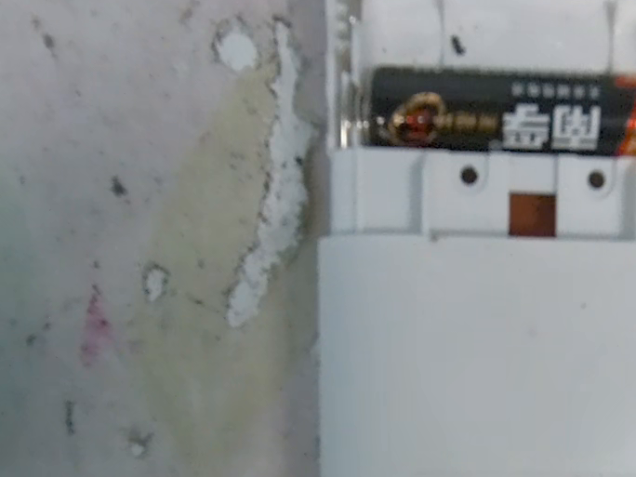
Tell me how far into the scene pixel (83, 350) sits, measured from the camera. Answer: 10.4 centimetres.
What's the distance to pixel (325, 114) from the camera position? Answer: 9.9 centimetres.
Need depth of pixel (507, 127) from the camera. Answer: 7.8 centimetres.
